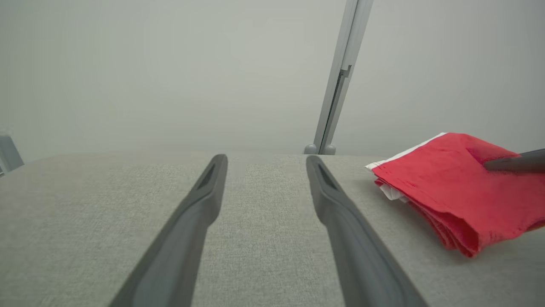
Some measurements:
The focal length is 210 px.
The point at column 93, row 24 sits 49.2 cm from the camera.
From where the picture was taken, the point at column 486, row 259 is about 21.9 cm away.
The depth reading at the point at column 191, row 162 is 35.1 cm.
